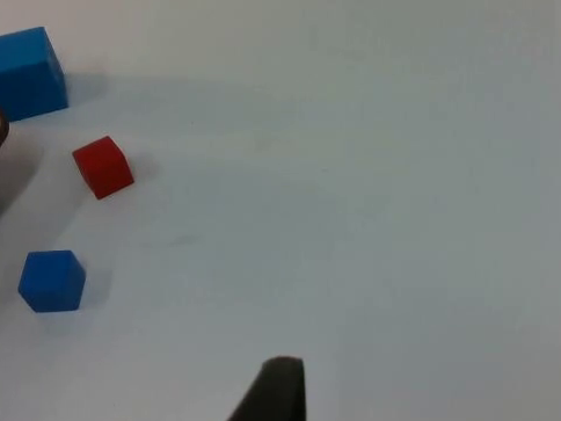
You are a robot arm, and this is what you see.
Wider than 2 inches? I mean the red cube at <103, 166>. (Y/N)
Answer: N
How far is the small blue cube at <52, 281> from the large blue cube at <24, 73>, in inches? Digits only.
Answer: 7.8
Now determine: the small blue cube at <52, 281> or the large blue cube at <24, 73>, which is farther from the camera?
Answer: large blue cube
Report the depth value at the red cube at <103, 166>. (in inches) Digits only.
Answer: 20.0
